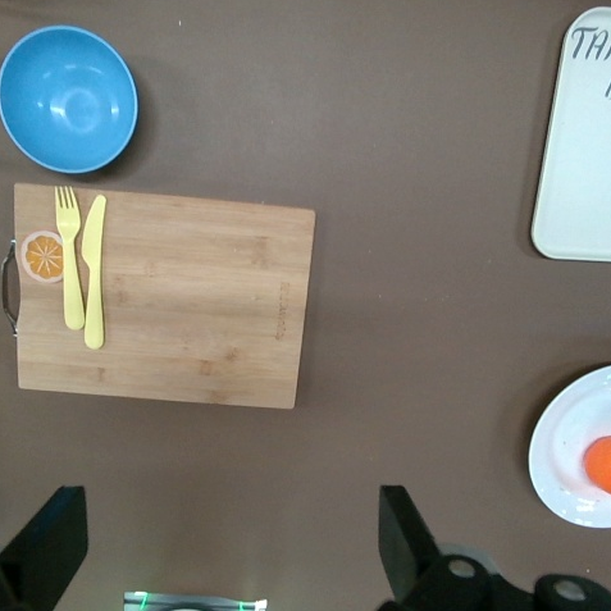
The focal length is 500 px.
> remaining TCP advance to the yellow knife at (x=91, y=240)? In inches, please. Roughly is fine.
~15 inches.
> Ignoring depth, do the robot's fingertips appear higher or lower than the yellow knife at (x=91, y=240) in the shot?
Lower.
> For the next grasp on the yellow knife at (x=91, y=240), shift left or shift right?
Left.
